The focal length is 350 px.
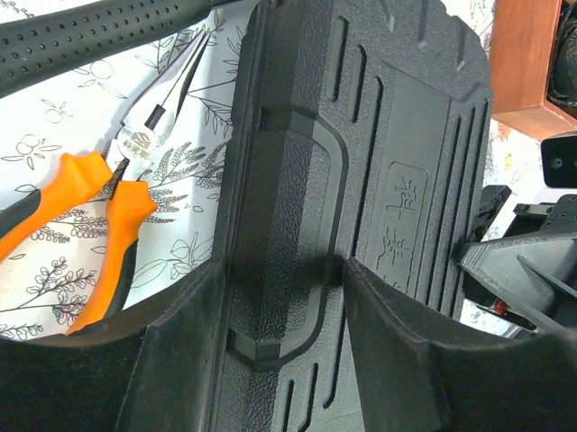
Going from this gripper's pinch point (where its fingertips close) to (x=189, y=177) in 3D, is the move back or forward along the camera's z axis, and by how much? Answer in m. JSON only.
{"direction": "forward", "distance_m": 0.023}

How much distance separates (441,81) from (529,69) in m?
0.170

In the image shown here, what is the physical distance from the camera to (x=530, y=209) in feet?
0.898

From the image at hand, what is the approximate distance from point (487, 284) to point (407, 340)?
0.147 m

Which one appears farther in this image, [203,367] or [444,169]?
[444,169]

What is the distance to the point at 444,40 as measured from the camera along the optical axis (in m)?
0.178

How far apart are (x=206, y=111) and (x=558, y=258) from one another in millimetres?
210

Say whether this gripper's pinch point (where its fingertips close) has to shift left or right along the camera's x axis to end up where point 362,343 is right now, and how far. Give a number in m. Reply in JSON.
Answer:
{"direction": "right", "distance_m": 0.026}

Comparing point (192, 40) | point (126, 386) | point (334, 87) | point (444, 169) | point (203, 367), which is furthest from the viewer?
point (444, 169)

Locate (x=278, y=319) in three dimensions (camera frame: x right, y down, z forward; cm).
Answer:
(-0.5, 3.6, 13.0)

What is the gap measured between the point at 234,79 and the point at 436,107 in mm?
105

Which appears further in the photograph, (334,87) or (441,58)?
(441,58)

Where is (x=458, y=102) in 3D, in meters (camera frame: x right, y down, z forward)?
(0.092, -0.065, 0.191)

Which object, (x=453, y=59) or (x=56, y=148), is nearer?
(x=56, y=148)

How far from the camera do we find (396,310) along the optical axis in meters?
0.089

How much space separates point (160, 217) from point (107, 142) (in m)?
0.041

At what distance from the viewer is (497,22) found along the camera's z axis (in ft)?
1.019

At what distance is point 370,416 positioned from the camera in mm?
101

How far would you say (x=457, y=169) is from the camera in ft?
0.646

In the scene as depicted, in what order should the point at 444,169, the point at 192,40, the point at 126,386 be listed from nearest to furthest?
1. the point at 126,386
2. the point at 192,40
3. the point at 444,169

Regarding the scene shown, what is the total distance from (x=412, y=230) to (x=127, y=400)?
0.149 meters

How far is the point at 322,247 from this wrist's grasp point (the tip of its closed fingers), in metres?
0.021

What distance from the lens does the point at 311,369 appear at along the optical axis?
0.142 metres

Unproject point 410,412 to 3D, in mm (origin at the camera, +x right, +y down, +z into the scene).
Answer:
(24, 39, 70)

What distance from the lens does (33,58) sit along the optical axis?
0.428ft

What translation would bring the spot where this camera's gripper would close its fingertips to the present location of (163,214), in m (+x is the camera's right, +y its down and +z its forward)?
(-0.057, -0.021, 0.018)

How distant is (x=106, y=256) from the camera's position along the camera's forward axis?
0.145 m
